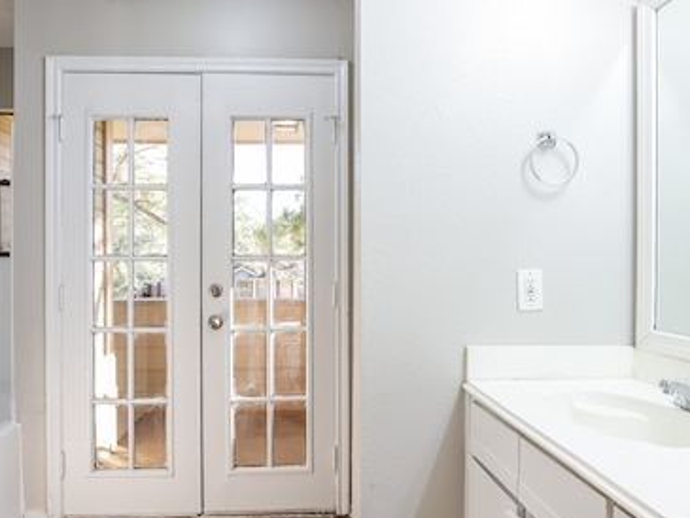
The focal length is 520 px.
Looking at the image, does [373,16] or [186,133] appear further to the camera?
[186,133]

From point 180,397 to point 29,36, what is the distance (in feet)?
5.93

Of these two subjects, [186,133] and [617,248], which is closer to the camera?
[617,248]

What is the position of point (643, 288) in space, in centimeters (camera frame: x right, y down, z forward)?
(92, 9, 163)

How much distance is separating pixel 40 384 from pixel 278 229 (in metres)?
1.31

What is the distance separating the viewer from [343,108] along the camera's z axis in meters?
2.46

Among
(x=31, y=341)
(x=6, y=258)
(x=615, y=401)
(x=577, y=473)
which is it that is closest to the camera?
(x=577, y=473)

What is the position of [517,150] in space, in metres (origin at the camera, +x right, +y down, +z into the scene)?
(0.53, -0.34, 1.62)

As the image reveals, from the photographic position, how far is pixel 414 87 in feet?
5.18

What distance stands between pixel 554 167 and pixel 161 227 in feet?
5.64

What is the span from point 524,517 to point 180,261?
179 centimetres

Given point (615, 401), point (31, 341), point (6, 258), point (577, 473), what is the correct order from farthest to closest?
point (6, 258) > point (31, 341) > point (615, 401) > point (577, 473)

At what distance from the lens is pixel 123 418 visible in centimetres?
243

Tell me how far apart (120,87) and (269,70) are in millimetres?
702

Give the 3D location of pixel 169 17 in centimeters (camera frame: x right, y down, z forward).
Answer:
(-83, -114, 241)

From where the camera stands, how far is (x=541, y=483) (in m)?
1.13

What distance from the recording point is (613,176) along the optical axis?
165 centimetres

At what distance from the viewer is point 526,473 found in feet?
3.92

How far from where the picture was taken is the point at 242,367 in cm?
247

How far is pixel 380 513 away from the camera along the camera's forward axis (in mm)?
1596

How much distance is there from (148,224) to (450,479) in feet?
5.64

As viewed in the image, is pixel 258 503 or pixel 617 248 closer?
pixel 617 248

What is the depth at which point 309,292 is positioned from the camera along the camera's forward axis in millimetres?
2473
